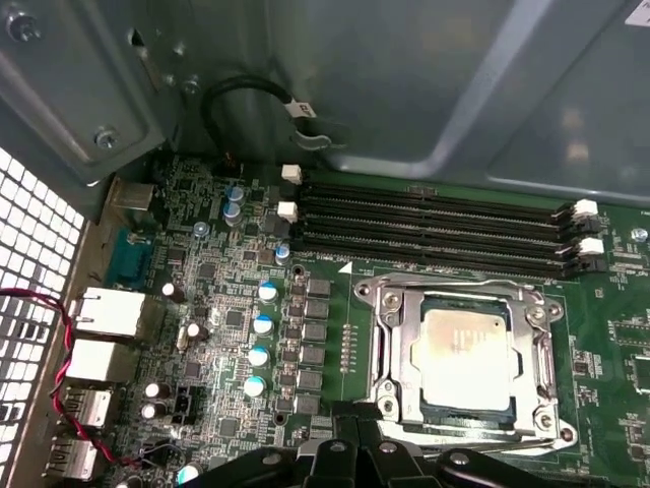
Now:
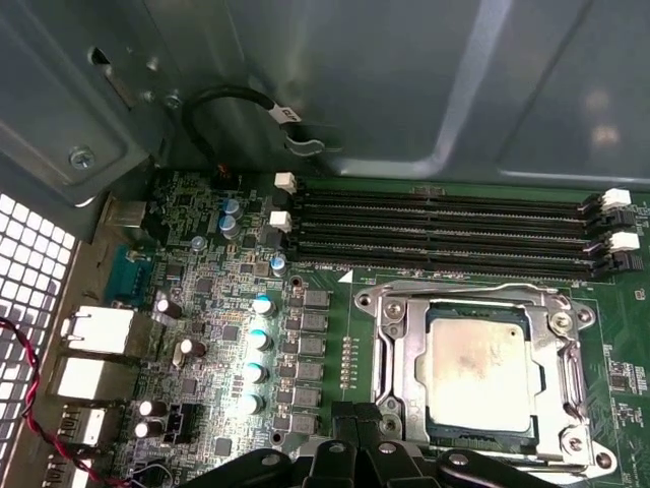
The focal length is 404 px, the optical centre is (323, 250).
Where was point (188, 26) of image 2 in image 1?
[224, 17]
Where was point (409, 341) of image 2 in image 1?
[406, 329]
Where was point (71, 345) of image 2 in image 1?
[79, 326]
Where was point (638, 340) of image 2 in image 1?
[596, 332]
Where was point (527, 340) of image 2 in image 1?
[508, 330]
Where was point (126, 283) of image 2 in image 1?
[127, 265]
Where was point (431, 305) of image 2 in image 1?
[425, 297]
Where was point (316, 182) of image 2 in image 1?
[317, 175]
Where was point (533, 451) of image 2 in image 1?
[511, 428]
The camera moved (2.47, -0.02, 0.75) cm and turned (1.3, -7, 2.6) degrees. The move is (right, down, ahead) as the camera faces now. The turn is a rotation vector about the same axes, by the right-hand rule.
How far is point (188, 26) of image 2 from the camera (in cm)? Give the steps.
In image 1: (224, 17)
Lens distortion: small
Without the rotation = (224, 17) rotated by (-1.3, 7, -2.6) degrees = (266, 38)
Parallax in x = 266 − 188 = 78 px
Pixels from centre = 266 − 323 = -57 px
Depth = (focal length × move right − pixels from centre × move ahead) / parallax = (404 × 2.47 − (-57) × 0.75) / 78 = (997.88 − (-42.75)) / 78 = 1040.63 / 78 = 13.3 cm
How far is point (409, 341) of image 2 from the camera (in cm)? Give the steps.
In image 1: (406, 329)
Lens distortion: small
Without the rotation = (406, 329) rotated by (-1.3, 7, -2.6) degrees = (463, 336)
Parallax in x = 463 − 409 = 54 px
Pixels from centre = 463 − 323 = 140 px
Depth = (focal length × move right − pixels from centre × move ahead) / parallax = (404 × 2.47 − 140 × 0.75) / 54 = (997.88 − 105) / 54 = 892.88 / 54 = 16.5 cm
